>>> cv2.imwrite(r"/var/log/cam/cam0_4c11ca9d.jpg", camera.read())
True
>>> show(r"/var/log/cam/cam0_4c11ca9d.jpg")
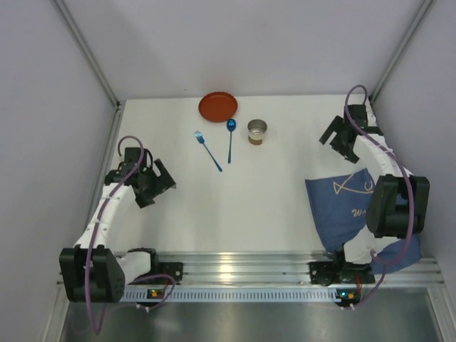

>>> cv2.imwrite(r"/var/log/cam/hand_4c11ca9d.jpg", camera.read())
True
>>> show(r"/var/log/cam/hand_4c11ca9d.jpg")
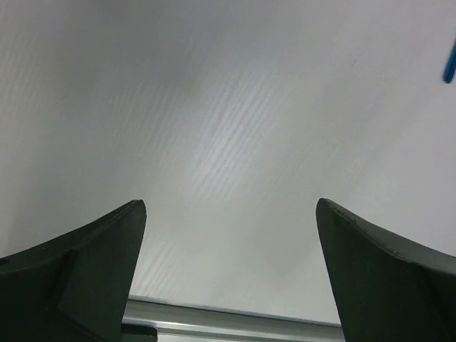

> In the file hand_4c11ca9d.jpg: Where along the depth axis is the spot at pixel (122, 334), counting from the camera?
11.7 inches
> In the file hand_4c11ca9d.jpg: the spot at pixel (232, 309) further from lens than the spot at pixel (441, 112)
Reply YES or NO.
YES
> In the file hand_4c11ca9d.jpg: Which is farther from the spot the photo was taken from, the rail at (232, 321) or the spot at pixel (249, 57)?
the rail at (232, 321)
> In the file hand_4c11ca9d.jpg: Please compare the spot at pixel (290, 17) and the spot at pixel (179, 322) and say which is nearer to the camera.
the spot at pixel (290, 17)
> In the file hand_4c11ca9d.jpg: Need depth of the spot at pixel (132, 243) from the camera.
5.1 inches
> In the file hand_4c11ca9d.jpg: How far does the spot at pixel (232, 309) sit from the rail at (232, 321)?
0.8 inches
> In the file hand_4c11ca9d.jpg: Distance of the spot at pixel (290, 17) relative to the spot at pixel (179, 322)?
12.2 inches
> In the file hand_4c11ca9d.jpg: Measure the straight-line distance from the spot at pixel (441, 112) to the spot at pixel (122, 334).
14.7 inches
